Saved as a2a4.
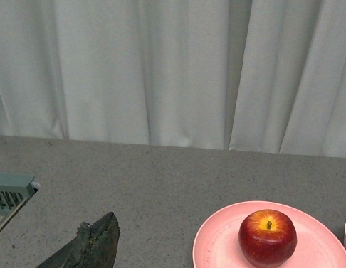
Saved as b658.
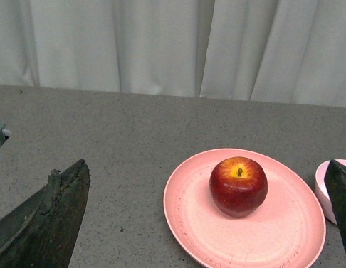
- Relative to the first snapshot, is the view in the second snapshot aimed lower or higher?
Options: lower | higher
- lower
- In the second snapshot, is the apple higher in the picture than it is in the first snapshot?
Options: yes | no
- yes
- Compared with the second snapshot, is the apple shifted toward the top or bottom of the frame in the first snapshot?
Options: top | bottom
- bottom
